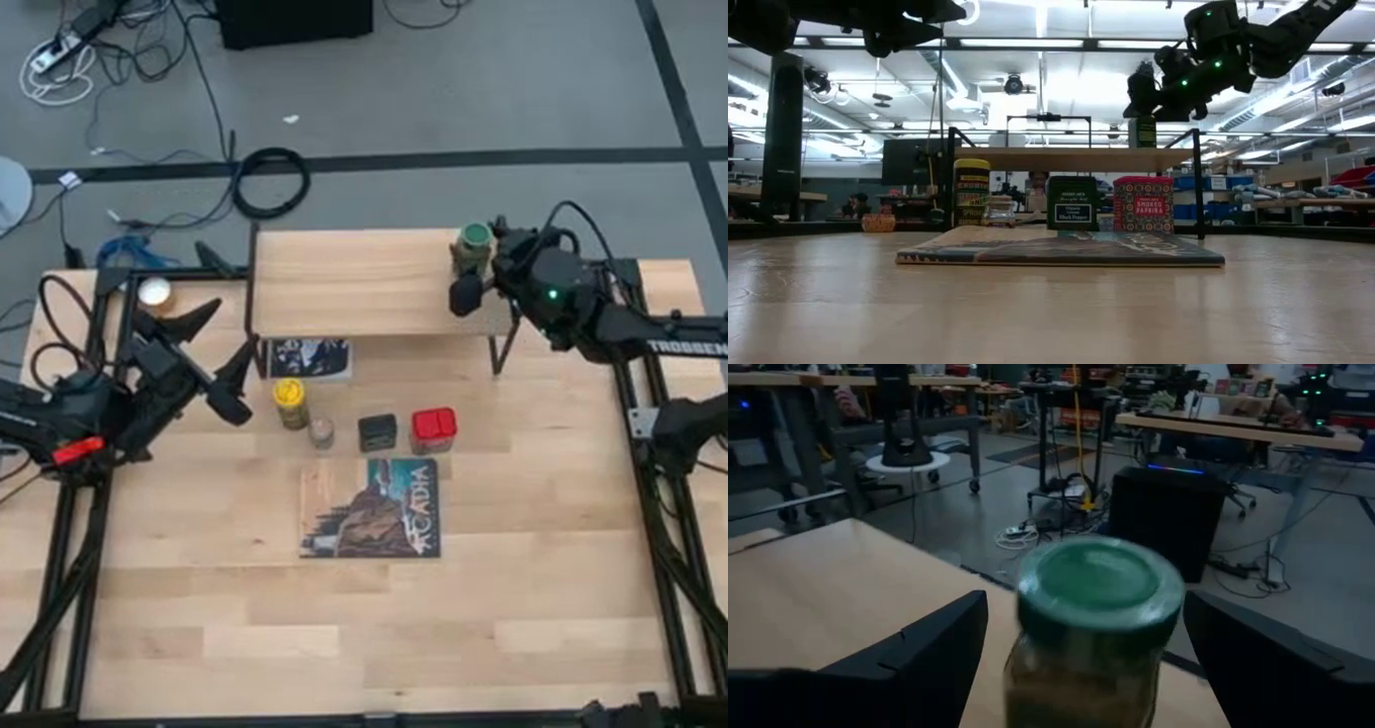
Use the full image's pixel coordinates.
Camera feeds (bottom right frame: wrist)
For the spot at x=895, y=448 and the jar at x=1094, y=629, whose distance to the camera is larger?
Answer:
spot at x=895, y=448
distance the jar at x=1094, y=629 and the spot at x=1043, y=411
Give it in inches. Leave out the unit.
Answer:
108.1
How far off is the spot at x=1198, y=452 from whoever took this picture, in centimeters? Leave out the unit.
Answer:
253.1
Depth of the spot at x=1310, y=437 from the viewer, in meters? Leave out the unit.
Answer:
1.622
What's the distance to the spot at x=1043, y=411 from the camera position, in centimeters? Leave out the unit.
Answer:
259.2
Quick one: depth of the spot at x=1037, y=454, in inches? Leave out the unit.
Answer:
173.4
